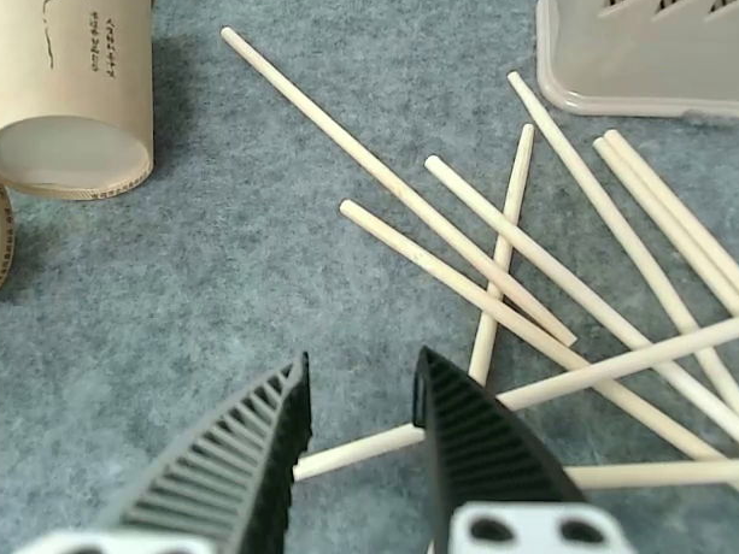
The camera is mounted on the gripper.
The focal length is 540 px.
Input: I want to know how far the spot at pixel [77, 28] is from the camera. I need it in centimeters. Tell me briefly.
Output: The camera sees the spot at pixel [77, 28] at a depth of 17.9 centimeters.
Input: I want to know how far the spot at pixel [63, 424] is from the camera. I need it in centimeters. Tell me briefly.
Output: The camera sees the spot at pixel [63, 424] at a depth of 18.5 centimeters.
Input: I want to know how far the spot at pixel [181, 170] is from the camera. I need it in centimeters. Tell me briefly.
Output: The camera sees the spot at pixel [181, 170] at a depth of 22.2 centimeters.
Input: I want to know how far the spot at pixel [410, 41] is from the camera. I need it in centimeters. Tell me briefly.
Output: The camera sees the spot at pixel [410, 41] at a depth of 24.0 centimeters.
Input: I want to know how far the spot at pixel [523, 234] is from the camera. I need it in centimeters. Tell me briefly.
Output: The camera sees the spot at pixel [523, 234] at a depth of 19.3 centimeters.
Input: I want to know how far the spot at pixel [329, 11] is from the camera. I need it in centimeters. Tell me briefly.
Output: The camera sees the spot at pixel [329, 11] at a depth of 25.0 centimeters.
